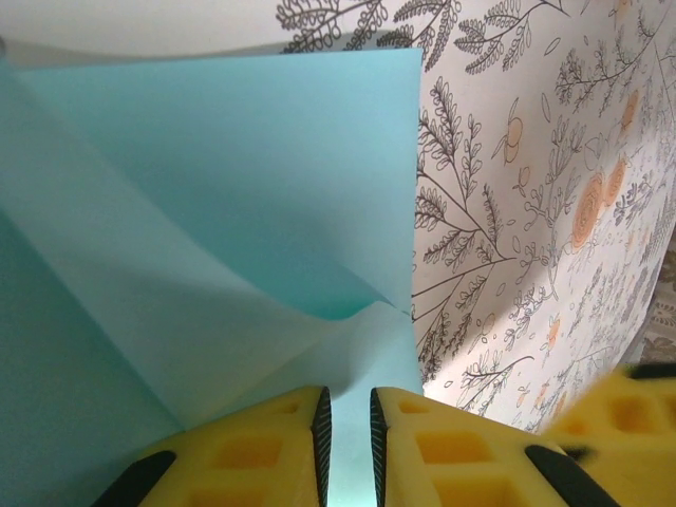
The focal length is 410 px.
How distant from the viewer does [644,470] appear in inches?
4.21

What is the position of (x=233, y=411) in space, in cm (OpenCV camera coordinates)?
(-2.0, 2.9, 7.6)

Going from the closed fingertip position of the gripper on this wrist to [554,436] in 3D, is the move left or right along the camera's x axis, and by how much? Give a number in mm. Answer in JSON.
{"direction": "right", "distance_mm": 58}

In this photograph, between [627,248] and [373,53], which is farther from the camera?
[627,248]

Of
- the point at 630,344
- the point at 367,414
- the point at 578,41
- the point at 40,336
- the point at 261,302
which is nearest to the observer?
the point at 40,336

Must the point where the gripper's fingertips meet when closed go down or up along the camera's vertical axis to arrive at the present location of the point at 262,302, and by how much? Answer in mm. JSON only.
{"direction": "up", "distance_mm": 26}

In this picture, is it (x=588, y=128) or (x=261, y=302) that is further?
(x=588, y=128)

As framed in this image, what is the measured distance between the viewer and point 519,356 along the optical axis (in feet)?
0.629

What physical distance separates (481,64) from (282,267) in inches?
2.86

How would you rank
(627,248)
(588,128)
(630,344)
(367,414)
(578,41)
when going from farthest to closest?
(630,344)
(627,248)
(588,128)
(578,41)
(367,414)

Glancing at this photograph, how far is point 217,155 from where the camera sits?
0.197ft

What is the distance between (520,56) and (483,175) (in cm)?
3.4

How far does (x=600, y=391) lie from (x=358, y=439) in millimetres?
74

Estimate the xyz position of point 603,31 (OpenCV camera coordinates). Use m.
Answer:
(0.098, -0.083, 0.152)

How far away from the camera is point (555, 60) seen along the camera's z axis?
13.1 centimetres

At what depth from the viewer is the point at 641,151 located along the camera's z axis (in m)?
0.250

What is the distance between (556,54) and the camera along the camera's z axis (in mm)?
129

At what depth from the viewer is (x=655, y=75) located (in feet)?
0.727

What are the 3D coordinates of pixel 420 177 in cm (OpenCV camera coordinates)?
(1.9, -1.8, 9.8)

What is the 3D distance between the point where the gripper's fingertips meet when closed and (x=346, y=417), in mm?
10

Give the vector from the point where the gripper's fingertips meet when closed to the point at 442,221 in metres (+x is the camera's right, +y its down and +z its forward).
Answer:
(0.025, -0.043, 0.016)

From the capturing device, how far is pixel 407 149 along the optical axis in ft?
0.294

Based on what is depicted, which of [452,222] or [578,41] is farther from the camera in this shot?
[578,41]

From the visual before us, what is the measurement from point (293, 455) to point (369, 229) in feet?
0.153

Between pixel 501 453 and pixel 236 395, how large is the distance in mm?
46

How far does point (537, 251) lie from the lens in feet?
0.554

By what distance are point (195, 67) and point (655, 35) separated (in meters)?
0.239
